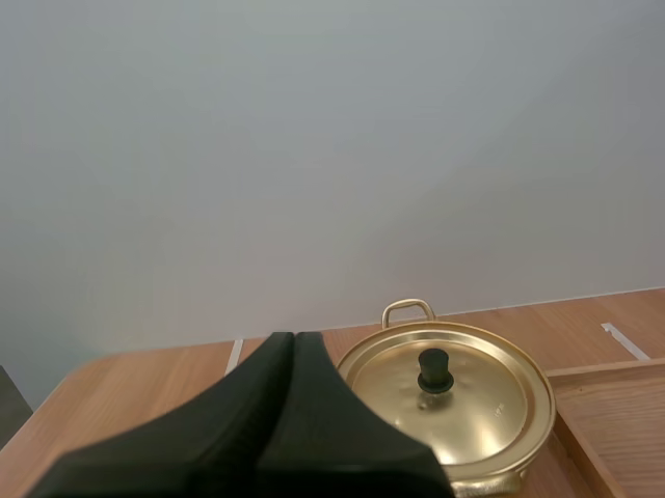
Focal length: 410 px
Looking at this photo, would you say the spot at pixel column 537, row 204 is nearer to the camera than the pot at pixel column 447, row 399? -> No.
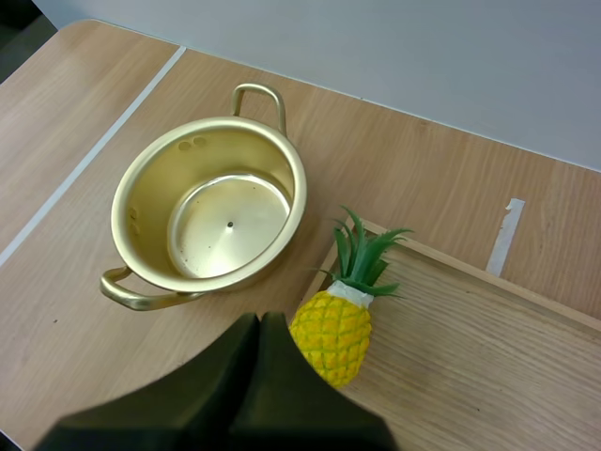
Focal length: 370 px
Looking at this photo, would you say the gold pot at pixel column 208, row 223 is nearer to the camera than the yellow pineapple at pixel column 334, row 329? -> No.
